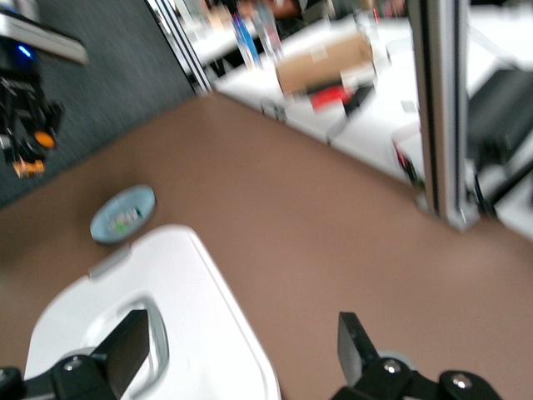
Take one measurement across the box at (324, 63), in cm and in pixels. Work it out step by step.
Physical span ≈ 29.3 cm
Edge pixels: (278, 79), (371, 48)
Apparent span = sqrt((371 - 278)^2 + (79 - 48)^2) = 98 px
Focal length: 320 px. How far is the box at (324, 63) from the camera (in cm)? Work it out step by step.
Depth = focal length * physical span / apparent span = 320 * 29.3 / 98 = 95.7 cm
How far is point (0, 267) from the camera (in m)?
0.893
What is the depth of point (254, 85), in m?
1.220
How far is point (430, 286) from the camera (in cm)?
41.7
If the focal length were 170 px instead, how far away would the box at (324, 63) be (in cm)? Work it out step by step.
Depth = focal length * physical span / apparent span = 170 * 29.3 / 98 = 50.8 cm
